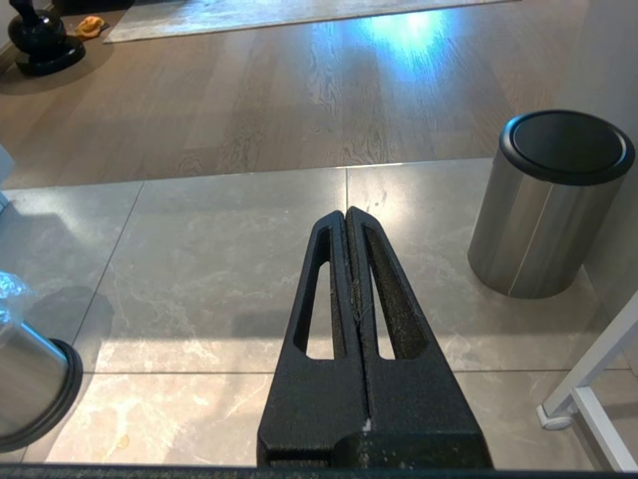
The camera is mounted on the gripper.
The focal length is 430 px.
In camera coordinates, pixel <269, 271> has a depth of ninety-seven centimetres.
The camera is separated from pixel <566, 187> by sixty-six centimetres.
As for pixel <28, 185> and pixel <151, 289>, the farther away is pixel <28, 185>.
